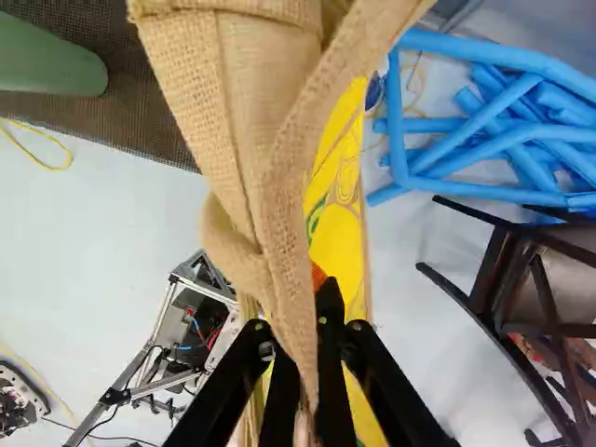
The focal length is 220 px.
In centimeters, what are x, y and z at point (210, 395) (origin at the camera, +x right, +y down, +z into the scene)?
(-3.9, 6.7, 9.1)

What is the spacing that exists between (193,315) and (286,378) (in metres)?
0.708

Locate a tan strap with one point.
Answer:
(290, 223)

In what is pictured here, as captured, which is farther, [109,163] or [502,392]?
[502,392]

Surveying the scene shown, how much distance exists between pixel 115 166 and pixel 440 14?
1.435m

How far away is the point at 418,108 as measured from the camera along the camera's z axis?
3.023ft

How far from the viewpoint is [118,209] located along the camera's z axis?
43.27 inches

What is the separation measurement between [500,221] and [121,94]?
3.302 ft

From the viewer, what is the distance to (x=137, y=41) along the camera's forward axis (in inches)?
13.21

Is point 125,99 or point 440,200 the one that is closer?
point 125,99

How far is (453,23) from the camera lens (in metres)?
0.703

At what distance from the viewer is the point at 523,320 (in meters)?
0.656

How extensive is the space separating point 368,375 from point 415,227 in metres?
1.108

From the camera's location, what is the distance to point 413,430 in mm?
79

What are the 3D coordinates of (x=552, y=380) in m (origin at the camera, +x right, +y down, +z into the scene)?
(1.588, 0.954, 1.360)

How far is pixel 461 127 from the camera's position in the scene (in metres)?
0.814

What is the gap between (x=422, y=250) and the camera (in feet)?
3.702

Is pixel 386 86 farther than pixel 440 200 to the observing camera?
No
